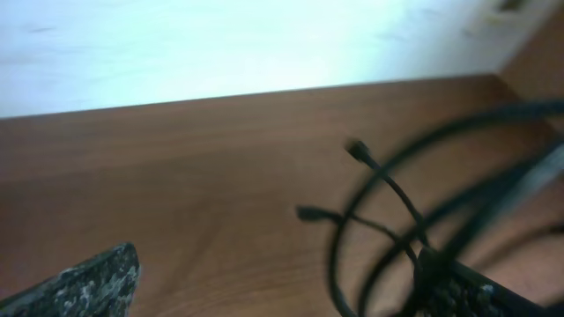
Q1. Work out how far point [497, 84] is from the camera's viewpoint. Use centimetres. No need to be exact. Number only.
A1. 83

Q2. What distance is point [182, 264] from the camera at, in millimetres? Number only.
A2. 426

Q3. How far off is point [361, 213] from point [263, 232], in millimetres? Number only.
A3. 183

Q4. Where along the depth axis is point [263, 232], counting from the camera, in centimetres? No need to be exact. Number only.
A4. 47

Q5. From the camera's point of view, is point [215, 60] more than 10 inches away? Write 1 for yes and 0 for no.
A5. 1

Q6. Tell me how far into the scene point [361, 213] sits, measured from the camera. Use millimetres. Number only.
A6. 518

